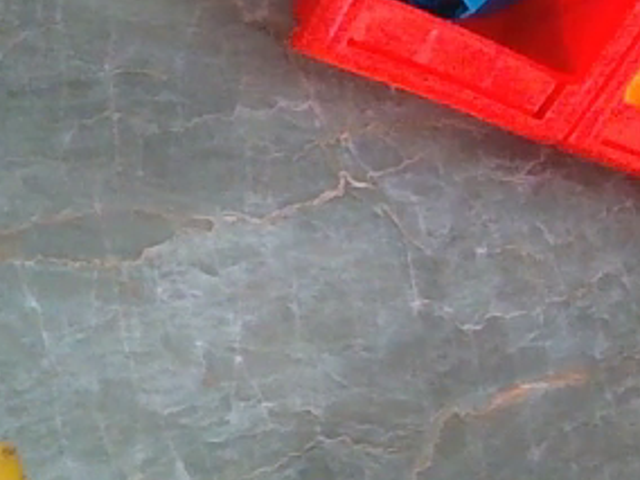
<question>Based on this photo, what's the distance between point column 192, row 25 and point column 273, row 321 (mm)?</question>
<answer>103</answer>
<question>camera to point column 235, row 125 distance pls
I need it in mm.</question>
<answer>305</answer>
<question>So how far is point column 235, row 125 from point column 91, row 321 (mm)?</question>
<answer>80</answer>
